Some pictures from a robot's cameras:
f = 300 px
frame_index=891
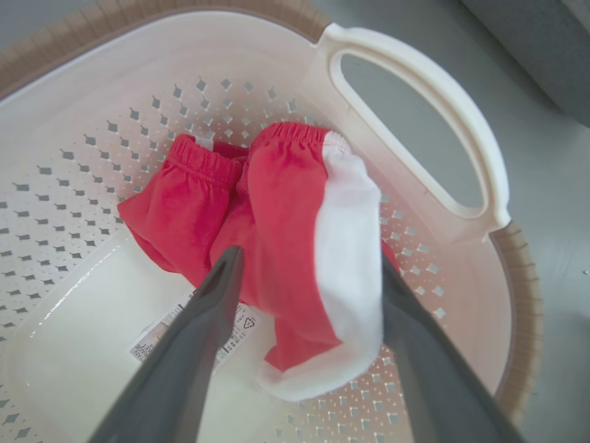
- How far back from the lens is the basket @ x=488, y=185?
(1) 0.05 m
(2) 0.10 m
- 2
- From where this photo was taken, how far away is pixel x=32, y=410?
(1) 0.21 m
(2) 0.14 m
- 1
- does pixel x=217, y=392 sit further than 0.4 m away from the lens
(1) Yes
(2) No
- 2
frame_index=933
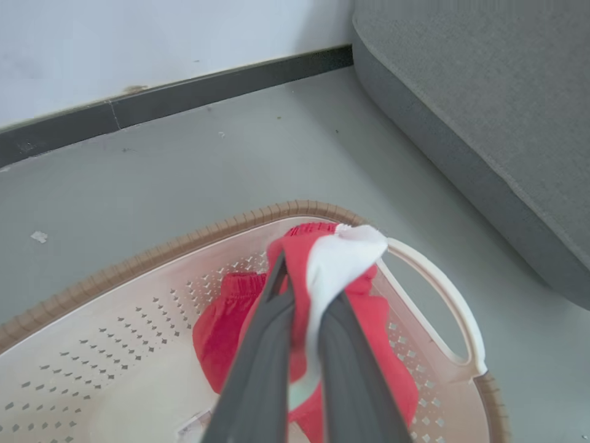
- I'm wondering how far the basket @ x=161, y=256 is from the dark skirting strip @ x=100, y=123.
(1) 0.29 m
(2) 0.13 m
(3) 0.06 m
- 1
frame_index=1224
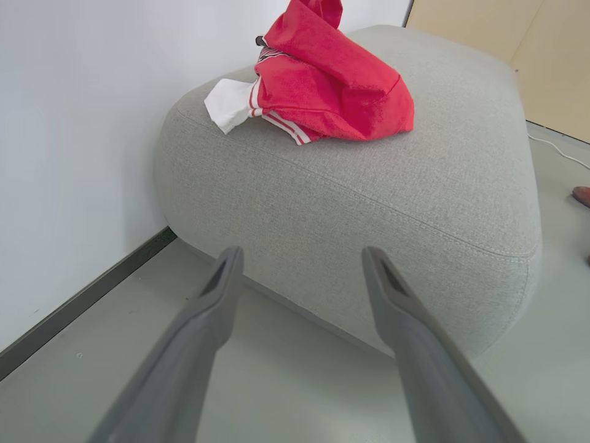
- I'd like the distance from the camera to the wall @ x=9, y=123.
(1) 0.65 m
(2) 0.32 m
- 2
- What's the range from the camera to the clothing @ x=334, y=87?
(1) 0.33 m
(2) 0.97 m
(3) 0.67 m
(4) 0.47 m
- 1
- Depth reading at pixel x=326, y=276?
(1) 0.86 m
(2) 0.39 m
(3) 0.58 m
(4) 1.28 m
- 2
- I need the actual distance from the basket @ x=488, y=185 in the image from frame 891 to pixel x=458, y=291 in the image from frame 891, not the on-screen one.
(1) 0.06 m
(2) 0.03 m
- 1
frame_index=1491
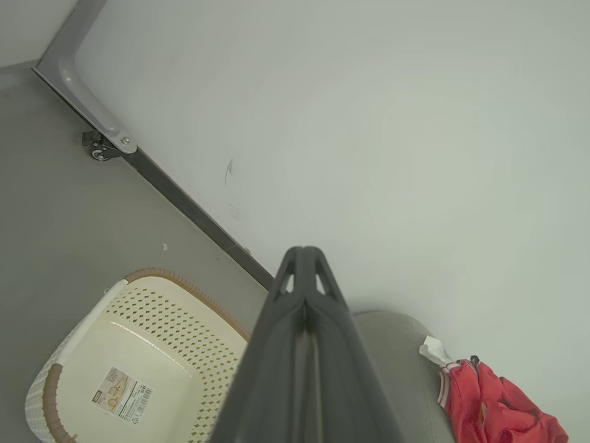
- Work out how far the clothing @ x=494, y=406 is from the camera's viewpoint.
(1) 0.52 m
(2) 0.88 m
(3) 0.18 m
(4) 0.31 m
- 1
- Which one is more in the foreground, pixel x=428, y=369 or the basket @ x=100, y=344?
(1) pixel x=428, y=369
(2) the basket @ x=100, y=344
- 2
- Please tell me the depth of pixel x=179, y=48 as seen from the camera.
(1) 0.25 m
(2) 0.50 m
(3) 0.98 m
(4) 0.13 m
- 2
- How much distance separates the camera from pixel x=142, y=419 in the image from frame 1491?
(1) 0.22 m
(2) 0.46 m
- 2
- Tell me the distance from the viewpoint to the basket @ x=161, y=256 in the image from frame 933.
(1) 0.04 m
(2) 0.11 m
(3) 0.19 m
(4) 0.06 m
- 3
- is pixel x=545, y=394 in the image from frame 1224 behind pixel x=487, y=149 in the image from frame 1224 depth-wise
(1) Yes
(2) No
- 1
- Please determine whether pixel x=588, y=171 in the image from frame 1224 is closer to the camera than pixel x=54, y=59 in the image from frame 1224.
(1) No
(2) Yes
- 1
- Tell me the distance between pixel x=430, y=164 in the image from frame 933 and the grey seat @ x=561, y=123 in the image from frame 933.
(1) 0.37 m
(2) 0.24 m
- 2
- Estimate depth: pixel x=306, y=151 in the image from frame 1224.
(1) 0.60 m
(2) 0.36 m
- 2
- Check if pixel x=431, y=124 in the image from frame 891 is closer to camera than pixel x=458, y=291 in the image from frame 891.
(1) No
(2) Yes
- 1
